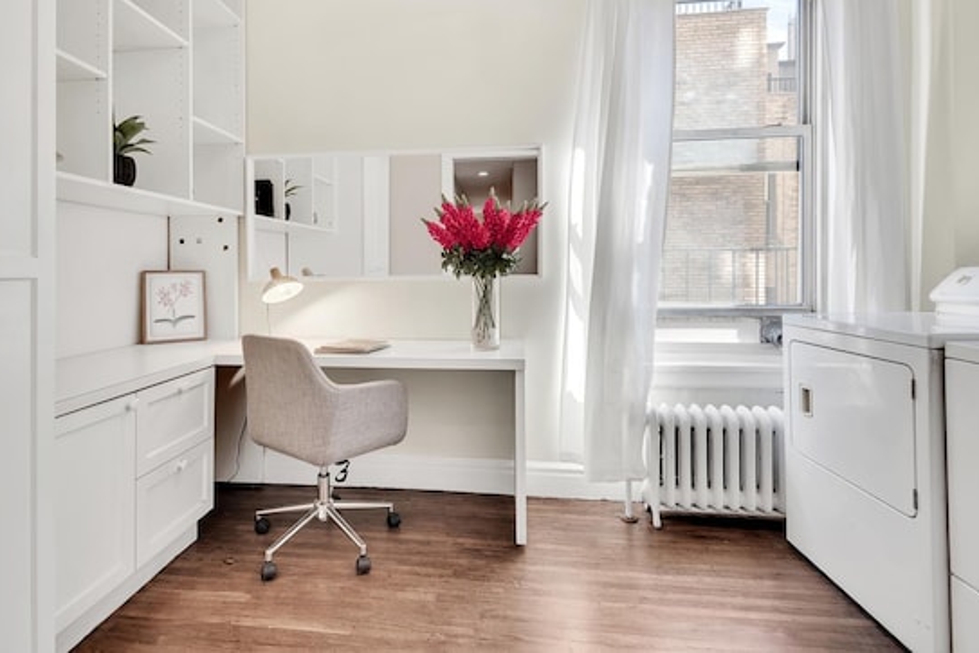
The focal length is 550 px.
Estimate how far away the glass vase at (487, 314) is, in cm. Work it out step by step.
Endpoints: (485, 278), (485, 351)
Physical size ≈ 30.5 cm
Apparent size = 351 − 278 = 73 px
Distance from the camera = focal length × physical size ÷ apparent size = 550 × 30.5 ÷ 73 = 229.8 cm
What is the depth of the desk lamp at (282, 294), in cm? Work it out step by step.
Endpoints: (303, 283), (266, 332)
Physical size ≈ 26.1 cm
Apparent size = √((303 − 266)² + (332 − 283)²) = 61 px
Distance from the camera = focal length × physical size ÷ apparent size = 550 × 26.1 ÷ 61 = 235.3 cm
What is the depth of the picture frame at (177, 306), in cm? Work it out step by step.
Endpoints: (173, 270), (173, 342)
Physical size ≈ 32.4 cm
Apparent size = 342 − 270 = 72 px
Distance from the camera = focal length × physical size ÷ apparent size = 550 × 32.4 ÷ 72 = 247.5 cm
